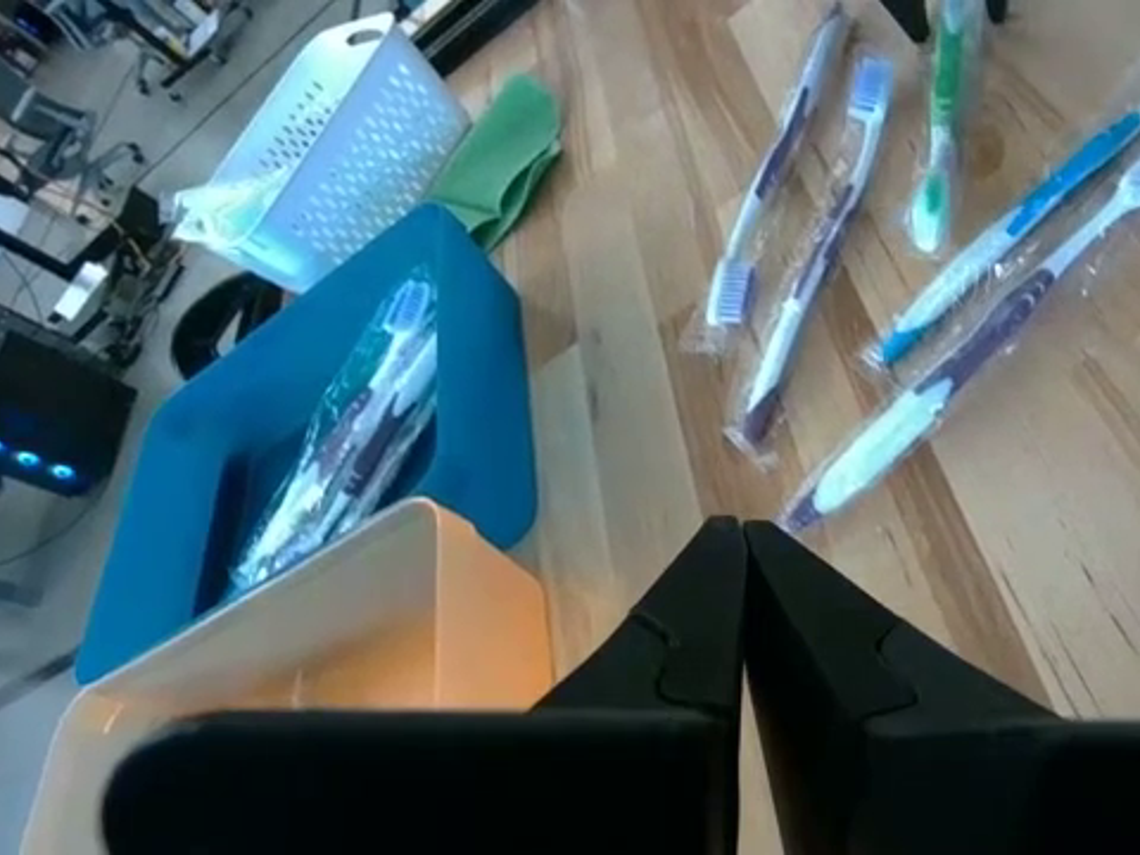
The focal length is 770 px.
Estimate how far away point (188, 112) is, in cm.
482.8
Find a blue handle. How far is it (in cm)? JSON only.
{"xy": [1096, 153], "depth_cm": 26.6}
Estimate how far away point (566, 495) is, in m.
0.34
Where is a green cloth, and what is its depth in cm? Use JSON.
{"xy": [509, 146], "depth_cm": 49.7}
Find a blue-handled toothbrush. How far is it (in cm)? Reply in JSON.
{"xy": [993, 241], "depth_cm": 27.2}
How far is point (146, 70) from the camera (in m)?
5.04
